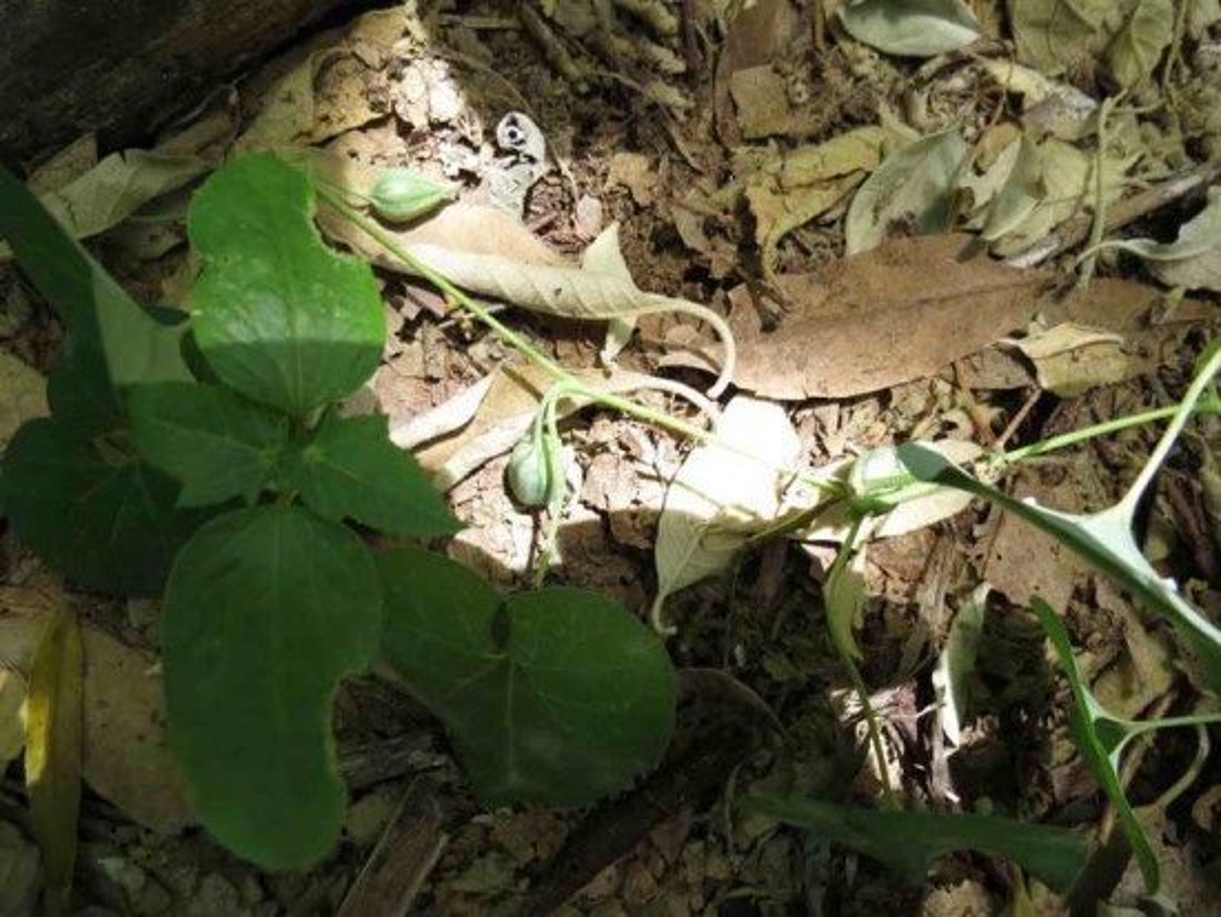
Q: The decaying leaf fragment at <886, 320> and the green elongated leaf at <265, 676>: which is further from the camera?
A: the decaying leaf fragment
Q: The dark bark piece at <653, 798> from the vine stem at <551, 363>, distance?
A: 9.0 centimetres
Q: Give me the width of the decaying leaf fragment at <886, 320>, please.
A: 2.8 centimetres
